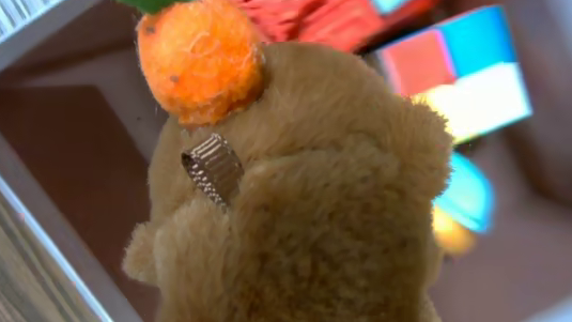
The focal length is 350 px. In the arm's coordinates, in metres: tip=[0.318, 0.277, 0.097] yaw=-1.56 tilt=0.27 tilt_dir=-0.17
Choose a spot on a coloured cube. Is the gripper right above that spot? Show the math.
Coloured cube: pixel (460, 67)
Where the gripper would land: (289, 197)
Error right in the image ≈ 0.072 m
Error up in the image ≈ 0.053 m
Image right, in the arm's axes = (cos(yaw), sin(yaw)) = (cos(-1.56), sin(-1.56)) = (0.011, -1.000)
Image up, in the arm's axes = (-sin(yaw), cos(yaw)) = (1.000, 0.011)
Move = error right * image right + error up * image up = 0.072 * (0.011, -1.000) + 0.053 * (1.000, 0.011) = (0.054, -0.071) m
Target = tip + move = (0.318, 0.277) + (0.054, -0.071) = (0.372, 0.206) m
Length of the move = sqrt(0.054^2 + (-0.071)^2) = 0.089 m
Lined up (within 0.02 m)? 0.089 >= 0.02, so no
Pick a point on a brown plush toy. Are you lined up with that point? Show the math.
Brown plush toy: pixel (310, 207)
Where the gripper would land: (289, 197)
Error right in the image ≈ 0.001 m
Error up in the image ≈ 0.026 m, ignoring height (the point only appears below the landing spot because of the viewpoint)
Image right, in the arm's axes = (cos(yaw), sin(yaw)) = (cos(-1.56), sin(-1.56)) = (0.011, -1.000)
Image up, in the arm's axes = (-sin(yaw), cos(yaw)) = (1.000, 0.011)
Move = error right * image right + error up * image up = 0.001 * (0.011, -1.000) + 0.026 * (1.000, 0.011) = (0.026, -0.001) m
Target = tip + move = (0.318, 0.277) + (0.026, -0.001) = (0.344, 0.276) m
Length of the move = sqrt(0.026^2 + (-0.001)^2) = 0.026 m
Lined up (within 0.02 m)? 0.026 >= 0.02, so no
